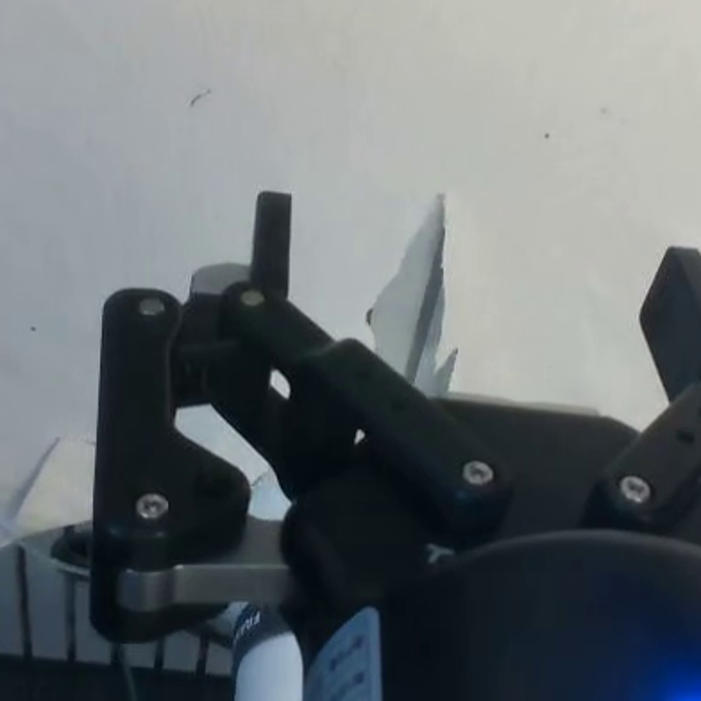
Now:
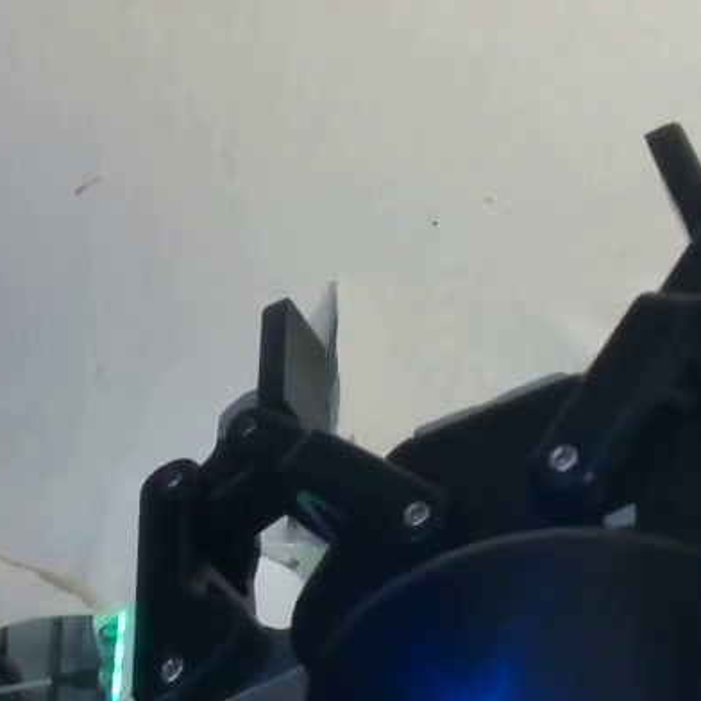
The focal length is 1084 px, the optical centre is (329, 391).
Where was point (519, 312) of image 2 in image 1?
[632, 228]
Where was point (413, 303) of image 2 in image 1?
[523, 217]
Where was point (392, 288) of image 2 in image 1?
[501, 202]
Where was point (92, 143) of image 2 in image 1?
[206, 54]
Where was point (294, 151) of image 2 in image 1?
[406, 61]
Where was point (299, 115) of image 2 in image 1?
[413, 25]
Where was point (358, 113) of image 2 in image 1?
[473, 23]
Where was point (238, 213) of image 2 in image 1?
[349, 125]
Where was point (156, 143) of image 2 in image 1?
[269, 54]
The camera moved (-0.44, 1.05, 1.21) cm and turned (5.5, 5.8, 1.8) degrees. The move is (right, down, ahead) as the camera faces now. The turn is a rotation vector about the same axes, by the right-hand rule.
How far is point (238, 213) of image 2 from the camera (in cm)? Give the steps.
Match in image 1: (349, 125)
Lens distortion: small
Corrected for the turn = (349, 125) rotated by (-5.5, -5.8, -1.8) degrees = (233, 234)
Disparity in y = 234 - 213 = 21 px
Pixels from centre = 234 - 391 = -157 px
Depth = (focal length · move down - pixels from centre · move ahead) / disparity = (1084 · 1.05 - (-157) · 1.21) / 21 = (1138.2 - (-189.97)) / 21 = 1328.17 / 21 = 63.2 cm
